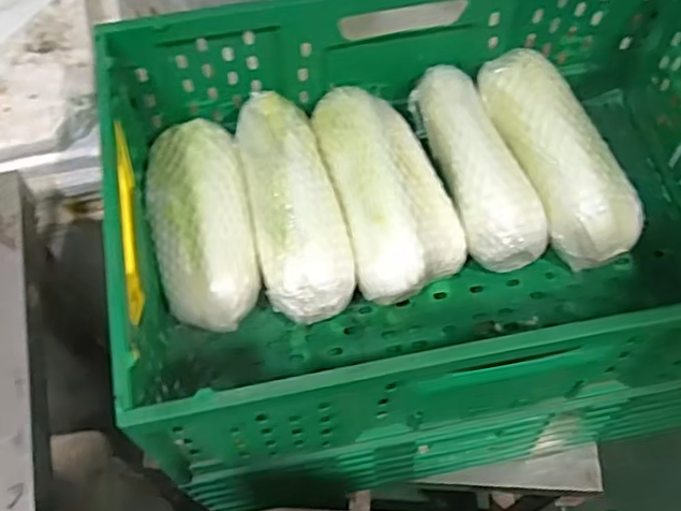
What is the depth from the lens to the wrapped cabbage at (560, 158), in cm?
71.2
